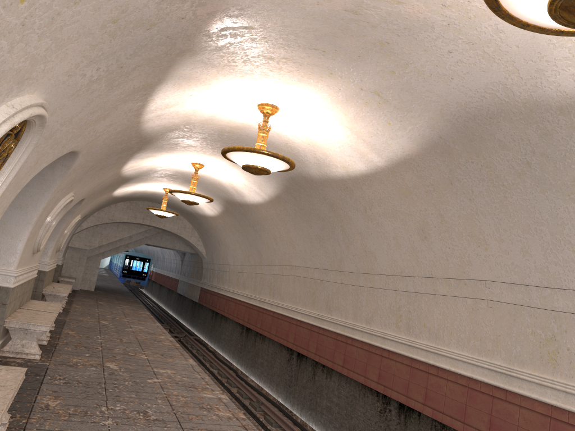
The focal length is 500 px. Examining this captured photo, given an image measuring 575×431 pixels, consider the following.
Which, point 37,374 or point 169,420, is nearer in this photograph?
point 169,420

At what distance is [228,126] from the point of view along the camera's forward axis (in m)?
7.93

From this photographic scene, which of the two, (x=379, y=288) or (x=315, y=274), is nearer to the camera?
(x=379, y=288)

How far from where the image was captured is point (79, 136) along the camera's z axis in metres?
5.40

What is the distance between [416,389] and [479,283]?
76.5 inches

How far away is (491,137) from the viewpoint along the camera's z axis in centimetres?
502

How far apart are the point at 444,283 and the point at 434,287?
0.78 ft

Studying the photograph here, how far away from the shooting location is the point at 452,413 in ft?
20.8

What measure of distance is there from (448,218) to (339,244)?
3.29 metres

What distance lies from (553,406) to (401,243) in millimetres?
3063

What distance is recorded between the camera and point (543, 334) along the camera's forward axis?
5.31 meters

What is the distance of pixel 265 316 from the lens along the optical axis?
1338 centimetres

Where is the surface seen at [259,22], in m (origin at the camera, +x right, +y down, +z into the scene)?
(-0.24, -1.65, 4.25)

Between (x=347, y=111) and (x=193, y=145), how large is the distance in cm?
410

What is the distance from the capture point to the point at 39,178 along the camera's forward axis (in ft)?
22.6

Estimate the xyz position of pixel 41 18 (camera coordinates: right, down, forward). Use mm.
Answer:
(-1210, -970, 2453)

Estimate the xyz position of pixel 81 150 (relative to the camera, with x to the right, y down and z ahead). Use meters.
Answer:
(-2.58, -0.81, 6.24)

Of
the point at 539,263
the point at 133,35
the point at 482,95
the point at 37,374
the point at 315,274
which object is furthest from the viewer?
the point at 315,274

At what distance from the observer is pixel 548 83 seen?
13.5ft

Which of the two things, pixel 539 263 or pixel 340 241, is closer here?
pixel 539 263

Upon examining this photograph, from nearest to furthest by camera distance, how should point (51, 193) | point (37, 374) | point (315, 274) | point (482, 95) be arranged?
point (482, 95) < point (37, 374) < point (51, 193) < point (315, 274)

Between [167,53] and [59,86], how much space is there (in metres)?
1.14

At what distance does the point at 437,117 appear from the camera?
533 centimetres
